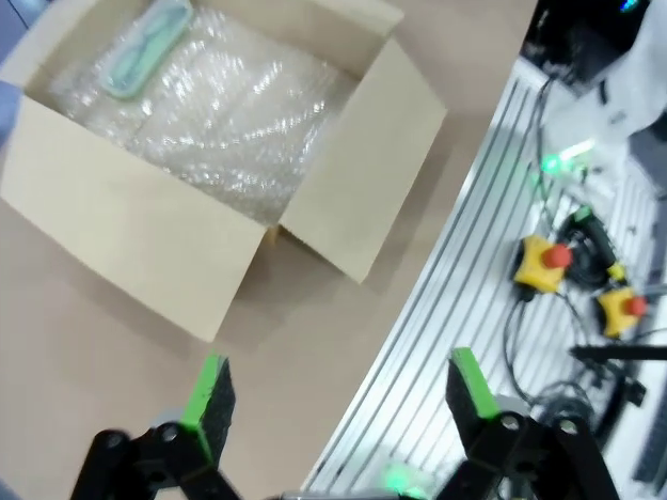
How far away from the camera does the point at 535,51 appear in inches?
63.89

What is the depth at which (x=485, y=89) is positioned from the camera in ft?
1.682

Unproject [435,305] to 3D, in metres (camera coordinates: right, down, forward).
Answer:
(0.165, 0.088, 0.603)

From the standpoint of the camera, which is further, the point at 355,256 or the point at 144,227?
the point at 355,256

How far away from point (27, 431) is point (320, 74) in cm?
60.3

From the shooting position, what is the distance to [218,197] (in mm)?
410

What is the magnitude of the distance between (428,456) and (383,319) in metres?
0.298

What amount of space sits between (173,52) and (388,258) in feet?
1.263

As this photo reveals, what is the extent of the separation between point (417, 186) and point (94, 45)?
46.8cm

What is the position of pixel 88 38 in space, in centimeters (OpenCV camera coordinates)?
(-31.6, -27.2, 37.4)

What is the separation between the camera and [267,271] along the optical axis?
42.8 cm

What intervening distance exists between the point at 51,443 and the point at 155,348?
0.678 feet

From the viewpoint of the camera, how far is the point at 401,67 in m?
0.391

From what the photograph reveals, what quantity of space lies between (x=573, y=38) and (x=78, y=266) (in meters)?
2.472

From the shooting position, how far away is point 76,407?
364 millimetres

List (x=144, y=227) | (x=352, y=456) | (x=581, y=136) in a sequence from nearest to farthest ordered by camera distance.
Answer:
1. (x=144, y=227)
2. (x=352, y=456)
3. (x=581, y=136)

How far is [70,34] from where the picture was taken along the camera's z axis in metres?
0.343

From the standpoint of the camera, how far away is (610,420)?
0.592 meters

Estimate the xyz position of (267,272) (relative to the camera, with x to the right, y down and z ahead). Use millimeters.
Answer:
(-74, 26, 428)

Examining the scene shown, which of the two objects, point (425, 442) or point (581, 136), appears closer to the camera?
point (425, 442)

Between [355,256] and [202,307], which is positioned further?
[355,256]

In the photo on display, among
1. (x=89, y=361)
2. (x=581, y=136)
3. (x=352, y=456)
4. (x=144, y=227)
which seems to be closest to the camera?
(x=144, y=227)

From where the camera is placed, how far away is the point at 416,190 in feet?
1.542
